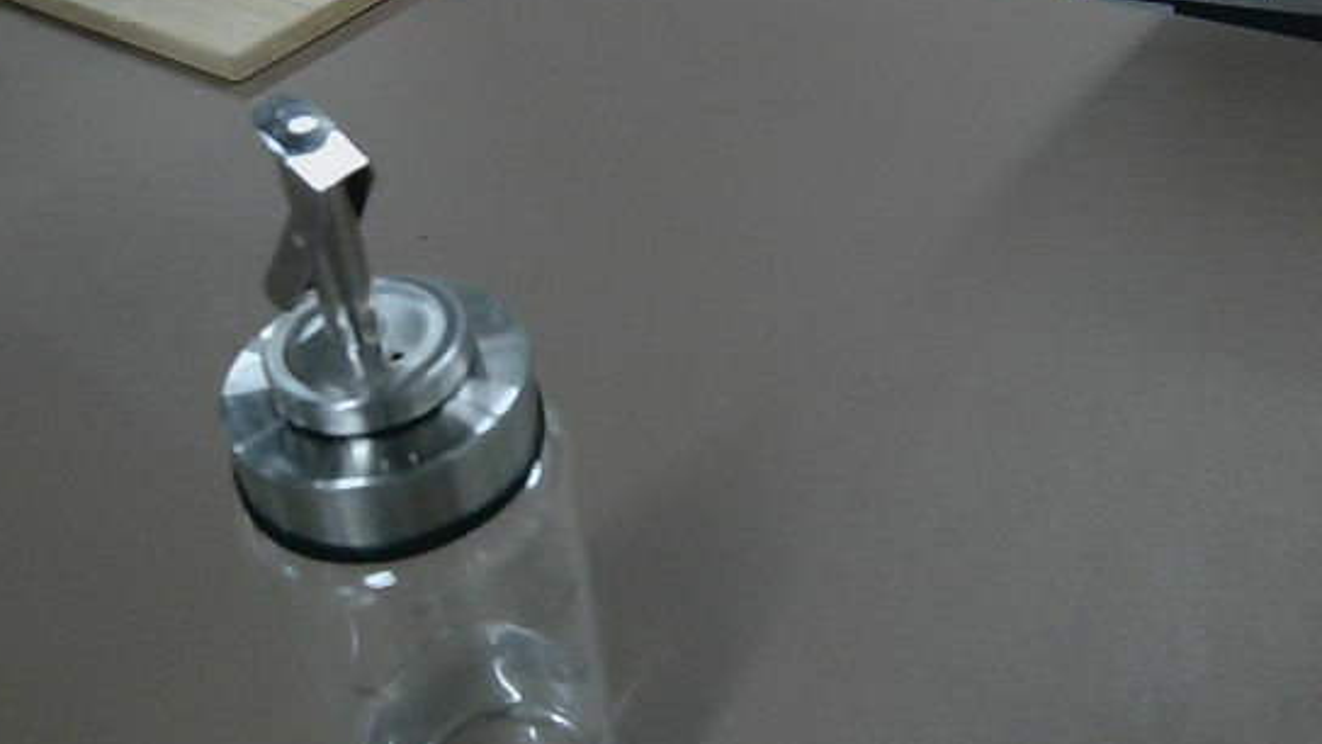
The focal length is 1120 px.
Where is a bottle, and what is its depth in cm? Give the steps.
Pixel: (402, 470)
Opposite edges: (246, 516), (566, 457)
Span in pixels = √((566 - 246)² + (516 - 457)²) = 325 px
Physical span ≈ 5.3 cm
Distance from the camera = focal length × physical span / span in pixels = 1120 × 5.3 / 325 = 18.3 cm
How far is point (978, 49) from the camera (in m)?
0.56
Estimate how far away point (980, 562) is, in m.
0.33
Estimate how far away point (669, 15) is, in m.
0.63
